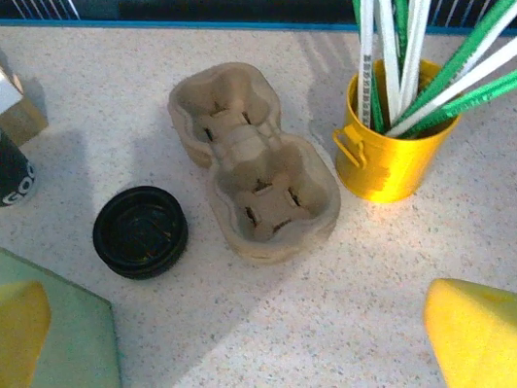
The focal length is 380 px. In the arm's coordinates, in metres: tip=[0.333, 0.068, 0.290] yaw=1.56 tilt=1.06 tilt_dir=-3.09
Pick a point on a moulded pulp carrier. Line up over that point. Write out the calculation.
Moulded pulp carrier: at (251, 159)
Where the gripper would land: (273, 382)
Error right in the picture ≈ -0.006 m
Error up in the picture ≈ 0.174 m
Picture right, in the arm's axes = (cos(yaw), sin(yaw)) = (cos(1.56), sin(1.56)) = (0.011, 1.000)
Picture up, in the arm's axes = (-sin(yaw), cos(yaw)) = (-1.000, 0.011)
Move = error right × picture right + error up × picture up = -0.006 × (0.011, 1.000) + 0.174 × (-1.000, 0.011) = (-0.174, -0.004) m
Target = tip + move = (0.333, 0.068) + (-0.174, -0.004) = (0.159, 0.064) m
Length of the move = √((-0.174)² + (-0.004)²) = 0.174 m
Lined up before the move (within 0.02 m)? 0.174 ≥ 0.02, so no
